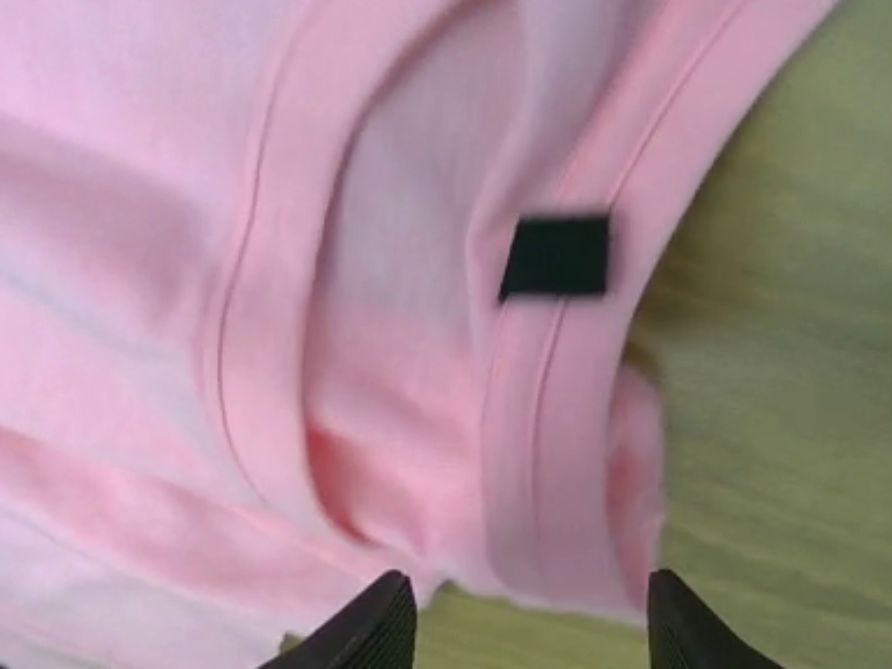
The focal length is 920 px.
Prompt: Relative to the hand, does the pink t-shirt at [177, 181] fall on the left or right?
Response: left

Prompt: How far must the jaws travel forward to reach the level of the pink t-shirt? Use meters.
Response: 0.073

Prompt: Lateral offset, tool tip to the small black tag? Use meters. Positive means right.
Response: 0.005

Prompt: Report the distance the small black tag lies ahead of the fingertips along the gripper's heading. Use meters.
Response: 0.060

